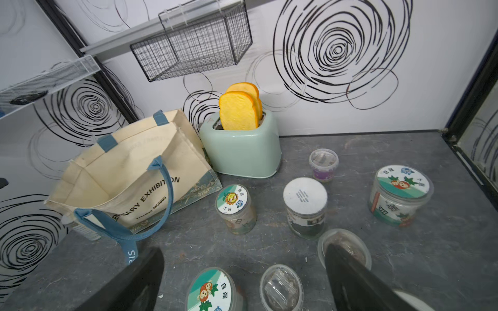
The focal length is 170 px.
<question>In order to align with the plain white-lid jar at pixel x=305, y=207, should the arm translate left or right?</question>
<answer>right</answer>
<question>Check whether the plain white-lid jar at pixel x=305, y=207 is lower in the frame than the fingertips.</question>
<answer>no</answer>
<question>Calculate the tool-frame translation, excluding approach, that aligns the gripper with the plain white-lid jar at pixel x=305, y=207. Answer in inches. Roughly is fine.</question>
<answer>right by 4 and down by 6</answer>
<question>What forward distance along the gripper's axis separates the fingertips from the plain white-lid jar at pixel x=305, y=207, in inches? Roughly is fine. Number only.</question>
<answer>8</answer>
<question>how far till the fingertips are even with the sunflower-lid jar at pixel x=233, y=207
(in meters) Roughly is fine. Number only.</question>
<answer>0.23</answer>
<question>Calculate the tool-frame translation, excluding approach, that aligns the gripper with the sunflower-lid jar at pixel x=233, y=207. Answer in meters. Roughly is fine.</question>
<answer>left by 0.03 and down by 0.18</answer>
